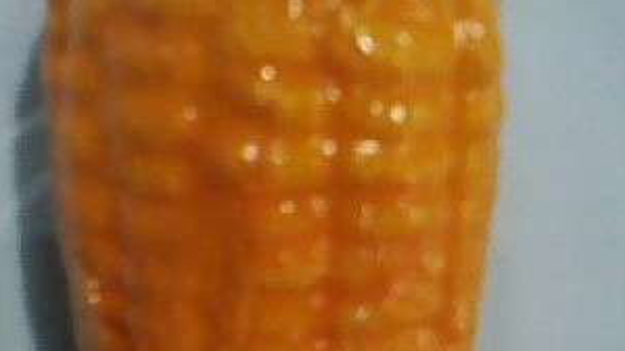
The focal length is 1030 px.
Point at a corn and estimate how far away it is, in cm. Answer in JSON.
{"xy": [276, 47], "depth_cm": 8.6}
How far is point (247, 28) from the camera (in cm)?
8.6
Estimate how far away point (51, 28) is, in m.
0.10
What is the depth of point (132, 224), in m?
0.10
